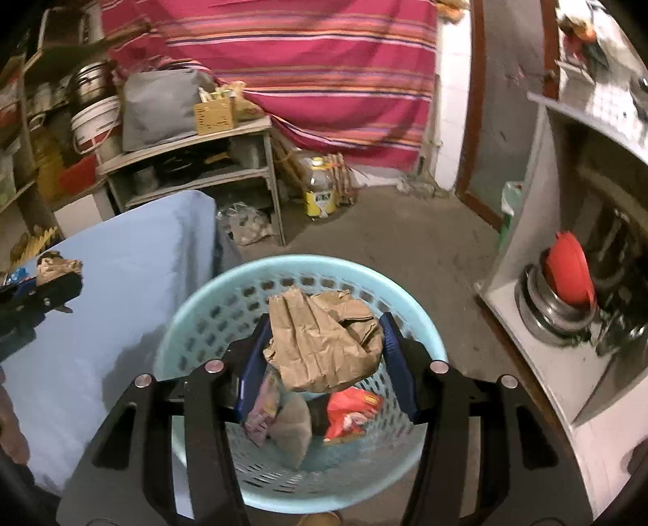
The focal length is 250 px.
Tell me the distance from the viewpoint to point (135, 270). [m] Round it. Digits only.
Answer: 0.30
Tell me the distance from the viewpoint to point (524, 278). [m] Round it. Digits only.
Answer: 0.59
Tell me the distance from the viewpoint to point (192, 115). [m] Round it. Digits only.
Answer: 0.77
